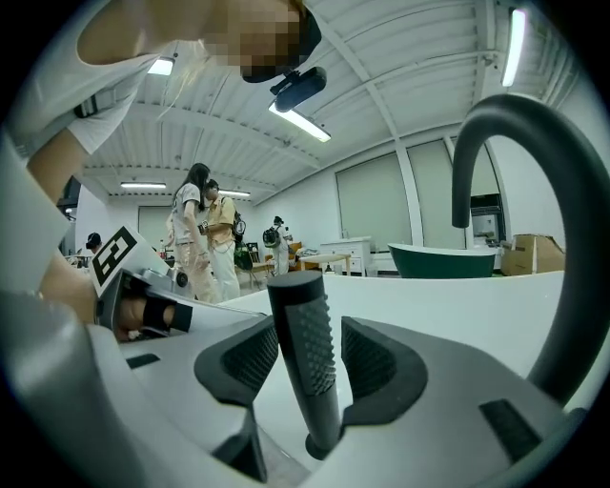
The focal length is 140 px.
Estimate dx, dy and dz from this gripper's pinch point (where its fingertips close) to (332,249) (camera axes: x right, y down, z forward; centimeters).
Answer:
(53.9, 4.4, 293.4)

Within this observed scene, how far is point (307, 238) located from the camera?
4250 mm

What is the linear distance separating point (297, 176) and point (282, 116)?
96.68 inches

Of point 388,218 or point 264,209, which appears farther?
point 264,209

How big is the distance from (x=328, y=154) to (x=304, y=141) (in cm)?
81.2

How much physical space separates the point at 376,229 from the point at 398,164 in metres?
1.48

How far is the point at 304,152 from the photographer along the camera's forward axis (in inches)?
118.81

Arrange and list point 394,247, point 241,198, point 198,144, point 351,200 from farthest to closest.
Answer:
point 241,198, point 351,200, point 198,144, point 394,247

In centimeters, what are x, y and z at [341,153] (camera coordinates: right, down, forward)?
(80.9, -213.4, 301.4)

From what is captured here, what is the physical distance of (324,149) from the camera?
293.8cm

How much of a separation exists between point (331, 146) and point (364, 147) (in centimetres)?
73.3

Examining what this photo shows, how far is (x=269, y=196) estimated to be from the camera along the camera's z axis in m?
5.18

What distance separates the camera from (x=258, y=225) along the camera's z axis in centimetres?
589.6

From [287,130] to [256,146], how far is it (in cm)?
75.7

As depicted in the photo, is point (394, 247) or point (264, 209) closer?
point (394, 247)

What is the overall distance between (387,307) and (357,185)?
10.778ft

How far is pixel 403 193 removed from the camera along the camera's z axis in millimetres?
2528

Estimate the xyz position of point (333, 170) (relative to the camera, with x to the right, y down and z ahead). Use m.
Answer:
(0.675, -1.946, 3.483)

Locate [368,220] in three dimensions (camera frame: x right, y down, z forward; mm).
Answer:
(1393, -549, 3117)

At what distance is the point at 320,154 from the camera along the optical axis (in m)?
3.17

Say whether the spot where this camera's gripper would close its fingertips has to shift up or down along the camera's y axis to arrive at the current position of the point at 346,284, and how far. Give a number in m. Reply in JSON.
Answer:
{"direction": "down", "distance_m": 0.153}

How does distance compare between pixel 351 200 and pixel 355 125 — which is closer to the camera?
pixel 355 125

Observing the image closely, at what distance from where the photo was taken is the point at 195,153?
227.3 centimetres

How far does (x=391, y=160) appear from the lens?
2.59 meters

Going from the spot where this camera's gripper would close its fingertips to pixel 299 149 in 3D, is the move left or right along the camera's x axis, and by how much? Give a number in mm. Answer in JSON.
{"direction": "left", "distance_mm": 159}

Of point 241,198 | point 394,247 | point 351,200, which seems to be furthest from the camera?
point 241,198

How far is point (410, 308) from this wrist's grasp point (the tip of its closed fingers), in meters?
0.55
